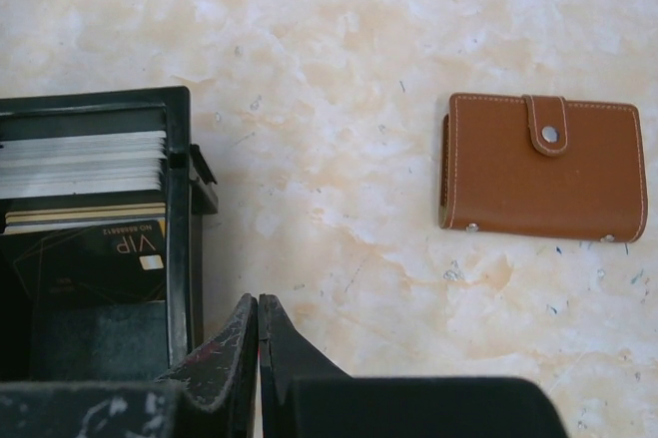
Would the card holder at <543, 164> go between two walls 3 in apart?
no

